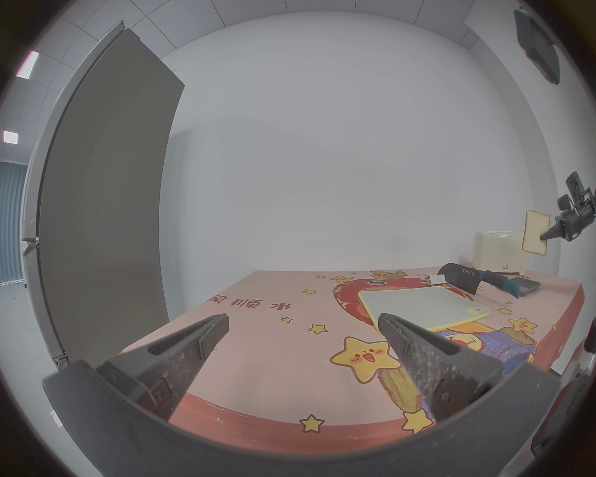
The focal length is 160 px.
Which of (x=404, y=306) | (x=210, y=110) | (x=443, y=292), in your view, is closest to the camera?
(x=404, y=306)

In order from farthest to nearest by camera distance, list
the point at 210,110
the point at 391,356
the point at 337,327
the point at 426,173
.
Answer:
1. the point at 210,110
2. the point at 426,173
3. the point at 337,327
4. the point at 391,356

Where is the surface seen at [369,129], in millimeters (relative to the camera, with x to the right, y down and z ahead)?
(324, -494, 614)

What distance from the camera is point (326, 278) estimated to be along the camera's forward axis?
0.53 metres

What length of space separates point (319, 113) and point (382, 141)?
31.7 cm

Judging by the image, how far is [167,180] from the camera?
0.71 meters

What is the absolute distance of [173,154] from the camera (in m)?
0.71

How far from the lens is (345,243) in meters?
0.63

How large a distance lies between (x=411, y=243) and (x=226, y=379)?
0.75 meters

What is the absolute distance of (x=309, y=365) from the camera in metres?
0.16

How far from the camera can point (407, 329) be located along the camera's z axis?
69mm

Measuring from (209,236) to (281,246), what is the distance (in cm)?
34.6

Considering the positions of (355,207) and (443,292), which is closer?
(443,292)

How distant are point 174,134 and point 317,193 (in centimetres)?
94.0

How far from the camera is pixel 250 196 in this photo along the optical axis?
66.7 cm

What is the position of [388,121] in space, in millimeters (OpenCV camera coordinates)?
(430, -553, 603)

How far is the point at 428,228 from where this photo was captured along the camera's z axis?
594 millimetres

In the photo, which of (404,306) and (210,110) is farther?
(210,110)

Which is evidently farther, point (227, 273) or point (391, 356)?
point (227, 273)

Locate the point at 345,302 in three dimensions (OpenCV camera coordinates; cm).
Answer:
(10.6, 14.6, 33.6)

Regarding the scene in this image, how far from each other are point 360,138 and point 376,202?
0.30 meters

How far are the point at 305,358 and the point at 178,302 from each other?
0.87 metres

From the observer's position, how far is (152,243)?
18.45 inches
